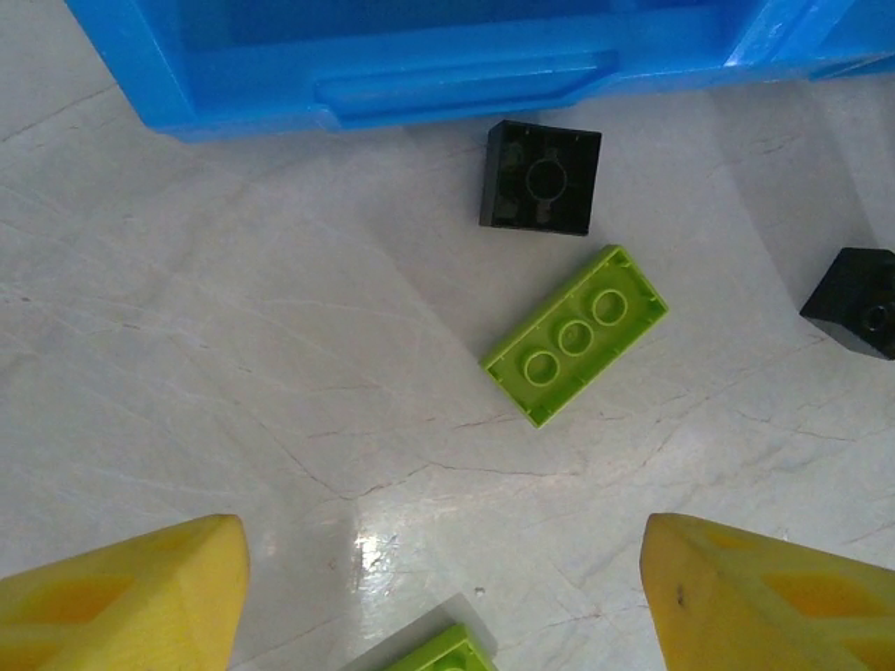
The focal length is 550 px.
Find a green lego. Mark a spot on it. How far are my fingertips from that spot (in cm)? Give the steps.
Where the fingertips would meet: pixel (444, 545), depth ≈ 9.3 cm
Green lego: pixel (607, 306), depth ≈ 19.6 cm
Forward = object depth − fingertip depth = 19.6 − 9.3 = 10.3 cm
Right of the fingertips ≈ 5.9 cm
Down from the fingertips ≈ -4.6 cm
Straight-line distance = √(forward² + right² + down²) = √(10.3² + 5.9² + (-4.6)²) = 12.7 cm
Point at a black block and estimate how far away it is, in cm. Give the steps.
Location: (539, 167)
Opposite edges: (486, 172), (593, 183)
Span in the image = √((593 − 486)² + (183 − 172)²) = 108 px
True span ≈ 3.4 cm
Depth = focal length × true span / span in the image = 550 × 3.4 / 108 = 17.3 cm
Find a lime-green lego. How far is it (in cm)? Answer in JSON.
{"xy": [452, 650], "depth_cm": 21.5}
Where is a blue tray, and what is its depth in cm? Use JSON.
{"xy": [206, 69], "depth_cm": 11.8}
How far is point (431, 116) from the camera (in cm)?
16.0
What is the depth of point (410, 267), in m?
0.192
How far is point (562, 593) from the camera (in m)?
0.229
